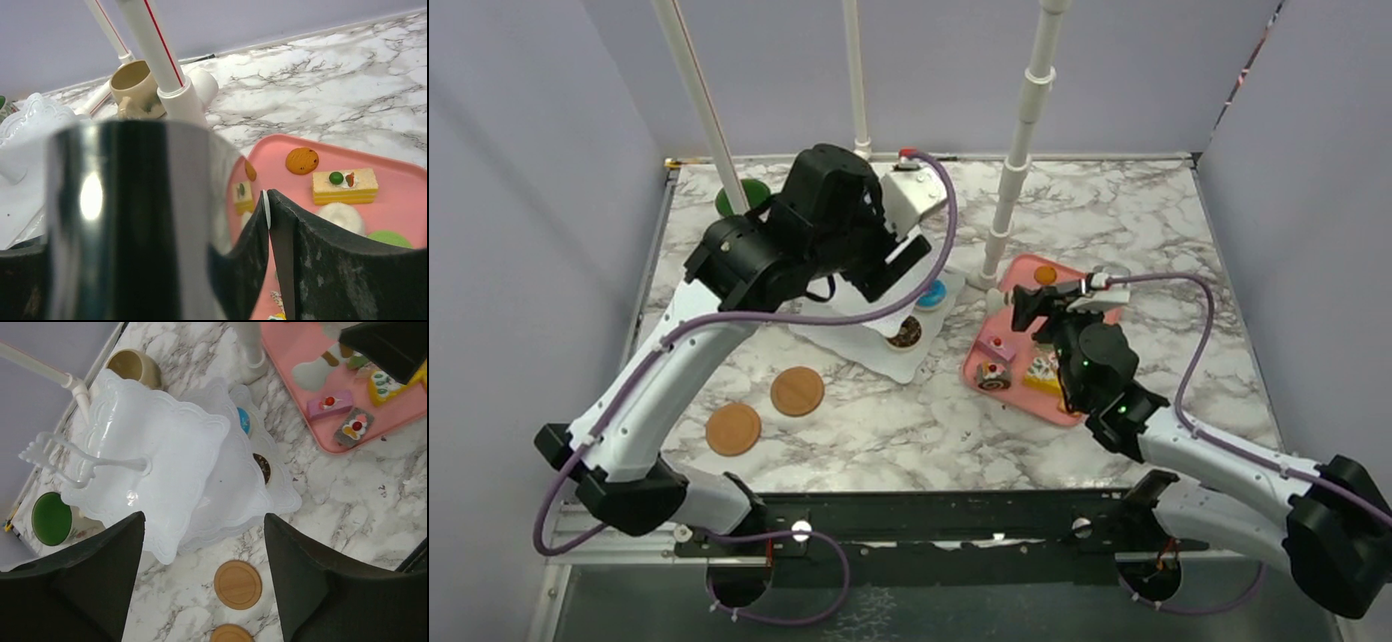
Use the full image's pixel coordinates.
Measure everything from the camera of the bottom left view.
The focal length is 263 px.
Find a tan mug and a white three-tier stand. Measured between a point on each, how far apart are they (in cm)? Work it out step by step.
Tan mug: at (133, 365), depth ≈ 50.0 cm
White three-tier stand: at (153, 448), depth ≈ 25.9 cm
Gap across the image ≈ 21.7 cm
Depth gap = 50.0 - 25.9 = 24.1 cm
Total distance = √(gap across the image² + depth gap²) = √(21.7² + 24.1²) = 32.4 cm
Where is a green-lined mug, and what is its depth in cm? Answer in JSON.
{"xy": [52, 518], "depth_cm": 52.2}
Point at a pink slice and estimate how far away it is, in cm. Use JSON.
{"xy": [330, 403], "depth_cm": 40.1}
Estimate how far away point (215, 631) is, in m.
0.492
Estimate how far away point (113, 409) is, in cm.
26.0
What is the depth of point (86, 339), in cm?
56.2
